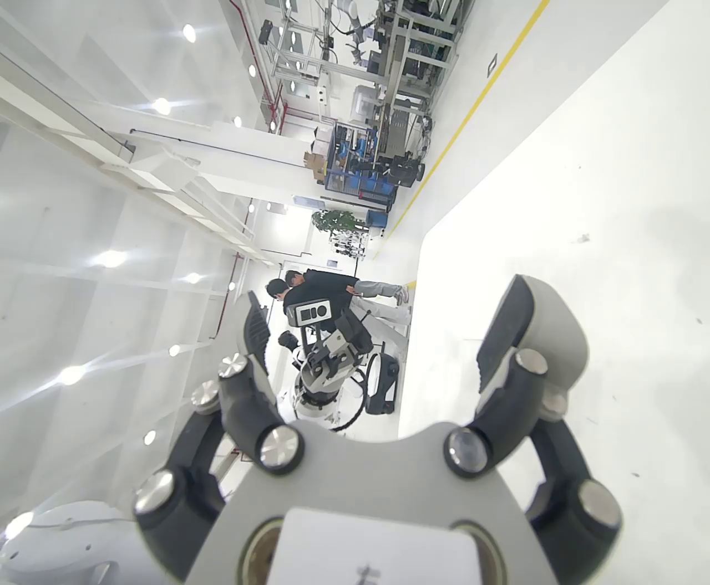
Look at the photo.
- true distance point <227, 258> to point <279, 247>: 143.4 centimetres.
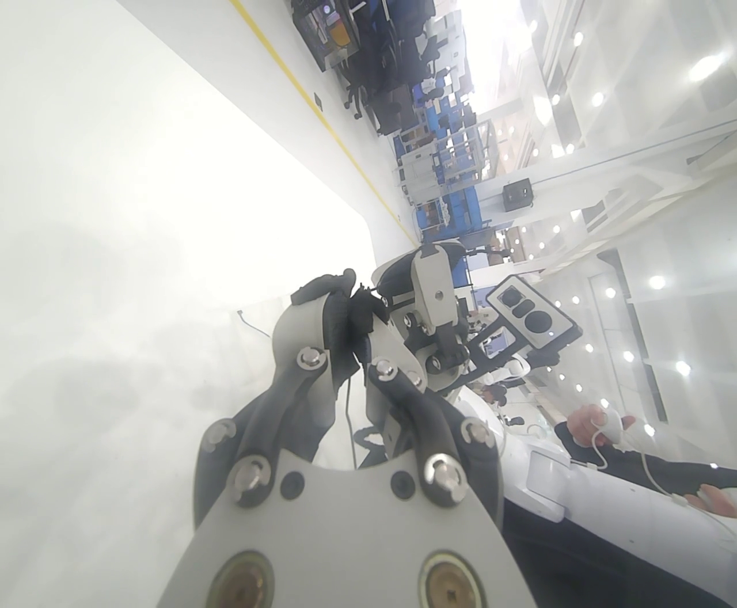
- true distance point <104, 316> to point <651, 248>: 707.1 centimetres.
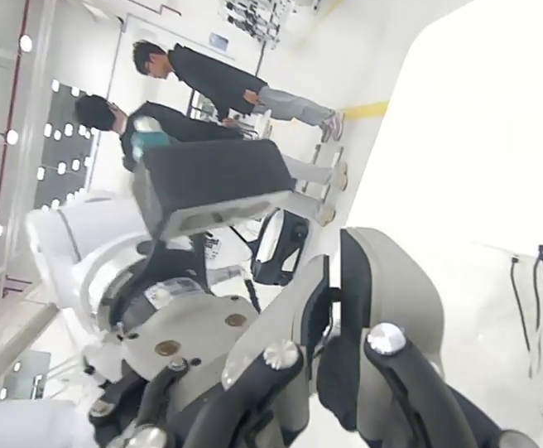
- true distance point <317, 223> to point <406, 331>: 296.3 centimetres.
